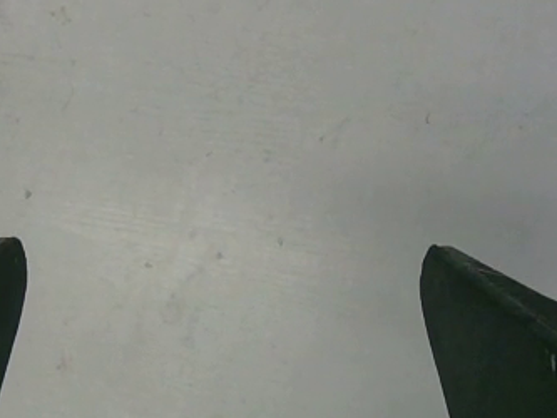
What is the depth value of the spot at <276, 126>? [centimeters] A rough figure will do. Roughly 41 centimeters
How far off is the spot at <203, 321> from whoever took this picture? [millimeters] Roughly 389 millimeters
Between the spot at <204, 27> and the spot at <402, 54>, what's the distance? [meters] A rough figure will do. Roughly 0.13 meters
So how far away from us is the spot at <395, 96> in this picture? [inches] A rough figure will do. Roughly 16 inches
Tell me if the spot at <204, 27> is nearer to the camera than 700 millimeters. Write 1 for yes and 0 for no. 1
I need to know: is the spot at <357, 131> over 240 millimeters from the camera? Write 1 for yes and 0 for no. 1
